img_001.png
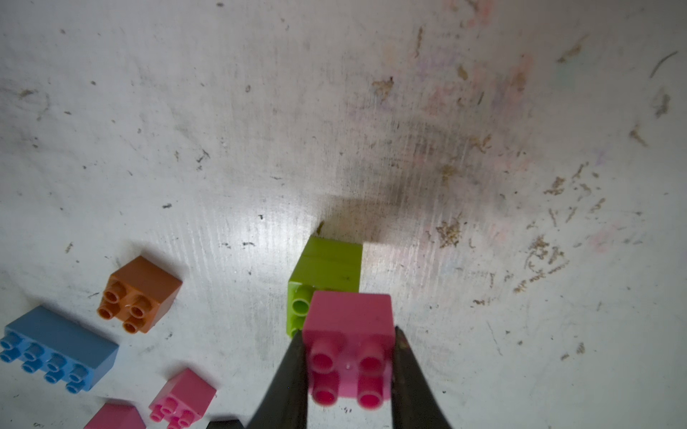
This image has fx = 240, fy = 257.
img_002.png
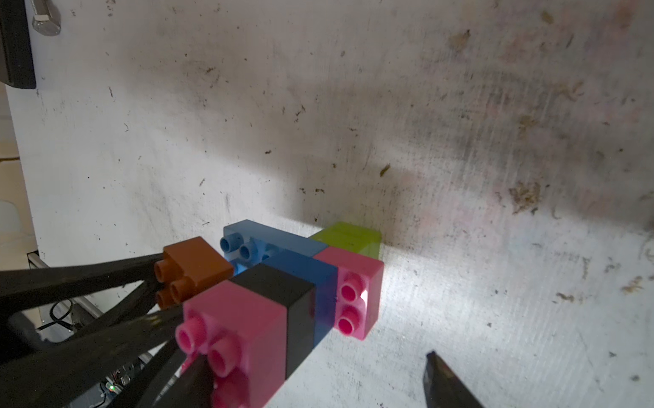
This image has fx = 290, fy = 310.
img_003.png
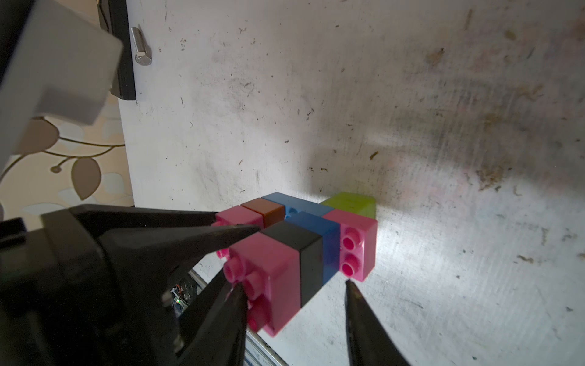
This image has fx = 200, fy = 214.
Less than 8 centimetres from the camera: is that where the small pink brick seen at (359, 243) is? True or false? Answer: False
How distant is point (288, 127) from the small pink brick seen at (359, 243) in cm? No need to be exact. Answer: 13 centimetres
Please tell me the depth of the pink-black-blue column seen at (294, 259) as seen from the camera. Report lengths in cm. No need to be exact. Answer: 10 centimetres
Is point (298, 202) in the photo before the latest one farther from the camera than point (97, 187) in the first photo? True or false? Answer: True
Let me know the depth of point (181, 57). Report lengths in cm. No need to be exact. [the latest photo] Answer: 29 centimetres
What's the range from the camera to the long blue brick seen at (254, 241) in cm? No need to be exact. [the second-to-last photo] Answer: 16 centimetres
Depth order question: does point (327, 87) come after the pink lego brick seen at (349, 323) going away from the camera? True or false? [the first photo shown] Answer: True
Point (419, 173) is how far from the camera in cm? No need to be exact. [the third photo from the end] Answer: 12 centimetres
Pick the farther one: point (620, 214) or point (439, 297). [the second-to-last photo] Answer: Point (439, 297)
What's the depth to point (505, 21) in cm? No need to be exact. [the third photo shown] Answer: 11 centimetres
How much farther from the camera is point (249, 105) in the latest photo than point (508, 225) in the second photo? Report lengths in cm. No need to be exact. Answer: 9 centimetres
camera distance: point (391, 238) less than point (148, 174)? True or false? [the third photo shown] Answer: True
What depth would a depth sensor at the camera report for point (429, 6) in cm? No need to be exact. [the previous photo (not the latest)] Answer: 15 centimetres
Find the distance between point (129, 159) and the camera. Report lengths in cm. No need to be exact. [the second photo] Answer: 30 centimetres
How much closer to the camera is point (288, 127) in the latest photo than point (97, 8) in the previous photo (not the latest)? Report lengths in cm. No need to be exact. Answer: 7 centimetres
